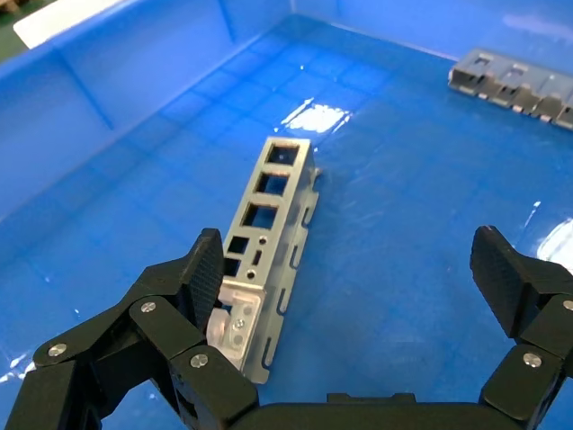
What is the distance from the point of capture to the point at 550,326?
0.09 metres

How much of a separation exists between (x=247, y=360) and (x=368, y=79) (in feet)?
0.71

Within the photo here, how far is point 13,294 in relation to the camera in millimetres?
228

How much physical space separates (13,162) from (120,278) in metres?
0.11

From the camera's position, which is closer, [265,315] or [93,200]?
[265,315]

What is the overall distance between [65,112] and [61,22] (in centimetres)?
16.7

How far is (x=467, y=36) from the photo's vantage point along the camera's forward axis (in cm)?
26.7

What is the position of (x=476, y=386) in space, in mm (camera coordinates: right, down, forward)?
(82, 74, 160)

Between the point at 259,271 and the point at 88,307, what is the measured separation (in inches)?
4.09

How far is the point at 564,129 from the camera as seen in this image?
229 mm

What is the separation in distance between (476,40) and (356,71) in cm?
8.7

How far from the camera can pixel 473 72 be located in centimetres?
24.9

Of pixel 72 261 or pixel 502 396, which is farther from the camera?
pixel 72 261

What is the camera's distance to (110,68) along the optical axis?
0.27 metres

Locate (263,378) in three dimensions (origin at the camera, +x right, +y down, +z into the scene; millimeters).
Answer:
(-10, 71, 169)

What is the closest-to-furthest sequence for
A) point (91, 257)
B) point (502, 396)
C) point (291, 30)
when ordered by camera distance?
point (502, 396)
point (91, 257)
point (291, 30)

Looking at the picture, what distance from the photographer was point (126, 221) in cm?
24.5

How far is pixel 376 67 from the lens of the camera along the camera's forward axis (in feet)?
0.96

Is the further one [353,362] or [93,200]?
[93,200]

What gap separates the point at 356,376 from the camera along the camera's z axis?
17.1 cm

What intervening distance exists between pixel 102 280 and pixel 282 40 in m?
0.23

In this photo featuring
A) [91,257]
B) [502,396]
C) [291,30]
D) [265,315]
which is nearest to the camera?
[502,396]

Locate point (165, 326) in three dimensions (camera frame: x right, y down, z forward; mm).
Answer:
(-30, 28, 99)
